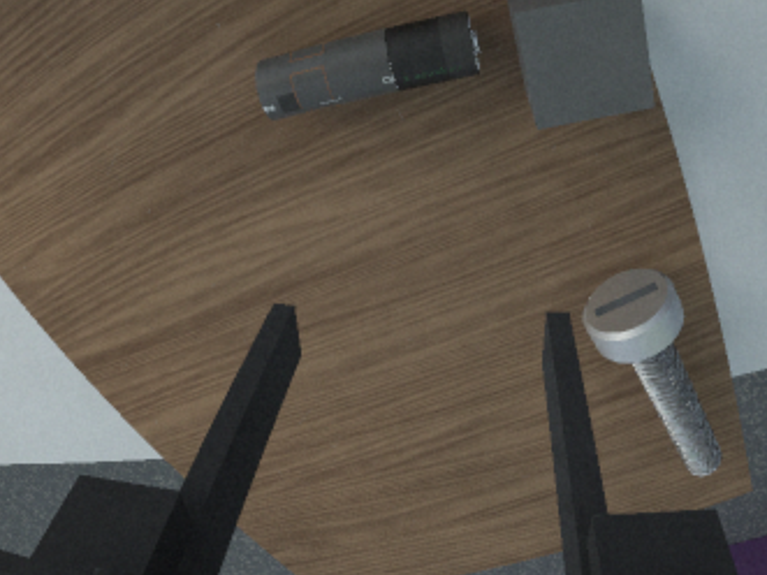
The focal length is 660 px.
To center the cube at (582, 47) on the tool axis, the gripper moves thirty-nine millimetres to the right and thirty-six millimetres up.
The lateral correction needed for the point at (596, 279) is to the right.
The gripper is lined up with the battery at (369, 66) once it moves twenty-four millimetres to the left and twenty-eight millimetres up.
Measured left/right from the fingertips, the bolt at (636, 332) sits sixty-seven millimetres to the right.
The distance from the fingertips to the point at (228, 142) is one hundred forty-nine millimetres.
